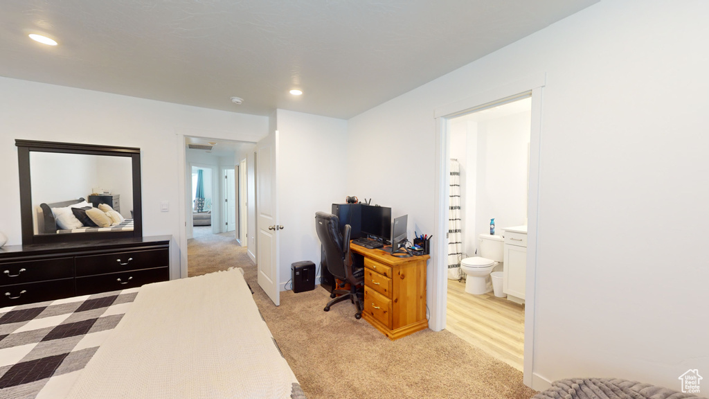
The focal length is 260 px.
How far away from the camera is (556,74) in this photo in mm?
1681

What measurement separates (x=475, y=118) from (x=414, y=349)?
10.6ft

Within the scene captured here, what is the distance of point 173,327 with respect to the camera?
1.30 meters

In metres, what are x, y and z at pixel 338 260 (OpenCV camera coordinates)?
(-0.18, 0.68, 2.88)

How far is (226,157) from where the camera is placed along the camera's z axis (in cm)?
807

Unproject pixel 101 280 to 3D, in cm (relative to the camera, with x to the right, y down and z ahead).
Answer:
(-250, 80, 256)

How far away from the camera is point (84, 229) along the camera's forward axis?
288 cm

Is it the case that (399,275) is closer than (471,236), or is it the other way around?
(399,275)

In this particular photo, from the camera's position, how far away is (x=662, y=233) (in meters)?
1.32

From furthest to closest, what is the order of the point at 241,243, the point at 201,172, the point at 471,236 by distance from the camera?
1. the point at 201,172
2. the point at 241,243
3. the point at 471,236

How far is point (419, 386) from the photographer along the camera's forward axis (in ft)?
6.04

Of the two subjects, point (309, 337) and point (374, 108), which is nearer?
point (309, 337)

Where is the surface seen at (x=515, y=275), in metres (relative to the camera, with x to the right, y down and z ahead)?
(1.89, 0.89, 3.05)

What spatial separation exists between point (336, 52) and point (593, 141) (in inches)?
71.7

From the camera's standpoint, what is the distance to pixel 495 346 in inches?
91.0

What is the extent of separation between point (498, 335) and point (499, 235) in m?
1.63

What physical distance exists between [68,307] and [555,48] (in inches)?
135

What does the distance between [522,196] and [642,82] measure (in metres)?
2.44

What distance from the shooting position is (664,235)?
1315 millimetres

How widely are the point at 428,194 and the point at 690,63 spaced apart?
5.66 ft

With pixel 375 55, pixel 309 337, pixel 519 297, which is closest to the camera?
pixel 375 55

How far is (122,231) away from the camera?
119 inches

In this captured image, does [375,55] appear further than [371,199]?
No
